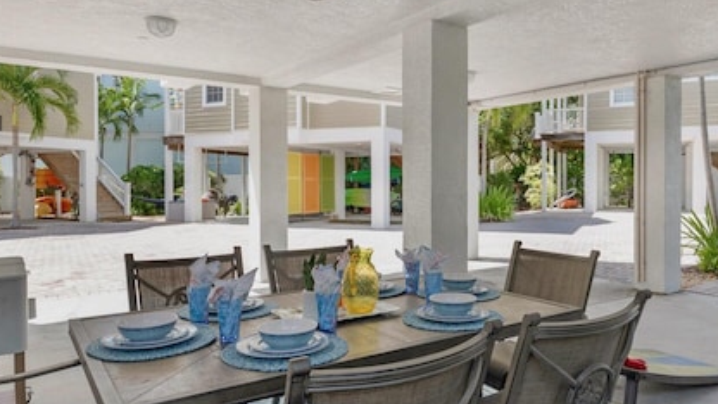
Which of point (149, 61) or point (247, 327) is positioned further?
point (149, 61)

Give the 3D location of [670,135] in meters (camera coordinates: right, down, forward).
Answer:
(3.54, -0.75, 6.49)

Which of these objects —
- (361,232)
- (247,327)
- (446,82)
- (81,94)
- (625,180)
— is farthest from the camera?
(625,180)

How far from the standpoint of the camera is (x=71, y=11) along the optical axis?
5011mm

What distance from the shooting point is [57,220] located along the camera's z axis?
1922 cm

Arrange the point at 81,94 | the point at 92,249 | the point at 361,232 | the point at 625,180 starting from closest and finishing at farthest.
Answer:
1. the point at 92,249
2. the point at 361,232
3. the point at 81,94
4. the point at 625,180

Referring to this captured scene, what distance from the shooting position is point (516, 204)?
74.8 ft

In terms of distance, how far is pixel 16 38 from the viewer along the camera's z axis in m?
5.90

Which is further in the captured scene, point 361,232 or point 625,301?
point 361,232

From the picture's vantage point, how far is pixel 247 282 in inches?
80.0

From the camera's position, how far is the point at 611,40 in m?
5.60

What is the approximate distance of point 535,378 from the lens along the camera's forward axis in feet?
5.57

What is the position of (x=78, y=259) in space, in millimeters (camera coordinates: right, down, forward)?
(-4410, 930, 9640)

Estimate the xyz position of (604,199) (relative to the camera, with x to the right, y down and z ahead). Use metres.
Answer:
(9.14, -0.09, 21.30)

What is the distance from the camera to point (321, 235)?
1354 centimetres

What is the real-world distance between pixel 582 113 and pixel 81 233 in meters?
14.3

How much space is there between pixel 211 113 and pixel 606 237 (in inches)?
460

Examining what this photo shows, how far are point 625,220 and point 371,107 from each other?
7.72 metres

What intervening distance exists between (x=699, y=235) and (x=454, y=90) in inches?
210

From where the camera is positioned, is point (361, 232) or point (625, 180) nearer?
point (361, 232)

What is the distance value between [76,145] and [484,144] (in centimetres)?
1202

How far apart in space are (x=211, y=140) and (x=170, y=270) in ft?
50.0

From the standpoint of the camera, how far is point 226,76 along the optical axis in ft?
24.6
